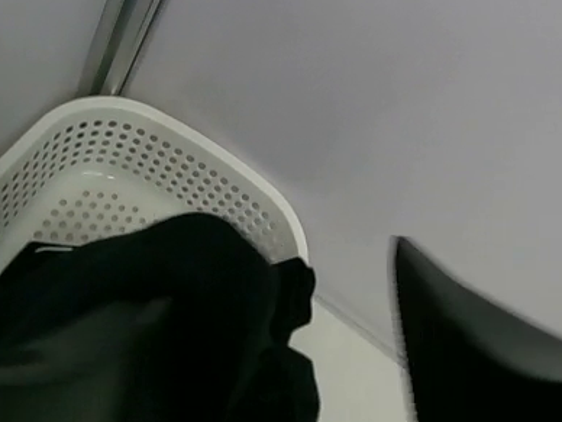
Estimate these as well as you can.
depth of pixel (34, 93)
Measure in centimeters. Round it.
Roughly 39 centimetres from the viewpoint.
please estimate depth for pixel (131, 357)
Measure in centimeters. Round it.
It's about 8 centimetres away.
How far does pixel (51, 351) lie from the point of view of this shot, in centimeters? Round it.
It's about 8 centimetres away.
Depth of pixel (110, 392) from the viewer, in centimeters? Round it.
The camera is 7 centimetres from pixel (110, 392).
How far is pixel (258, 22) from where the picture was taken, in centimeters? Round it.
Estimated at 38 centimetres.
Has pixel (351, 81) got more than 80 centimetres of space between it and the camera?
No.
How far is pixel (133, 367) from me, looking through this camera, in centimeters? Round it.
Estimated at 8 centimetres.
